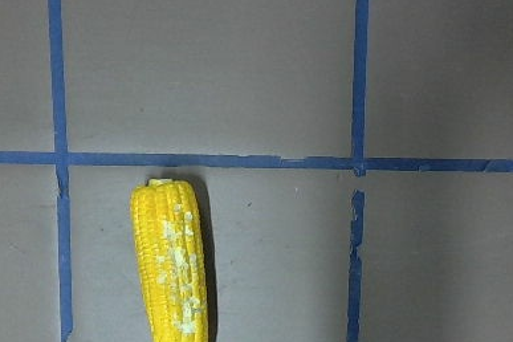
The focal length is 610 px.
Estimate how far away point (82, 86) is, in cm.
48.6
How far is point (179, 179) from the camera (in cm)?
49.7
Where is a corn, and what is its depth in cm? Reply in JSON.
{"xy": [162, 206], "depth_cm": 46.8}
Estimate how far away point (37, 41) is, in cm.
48.1
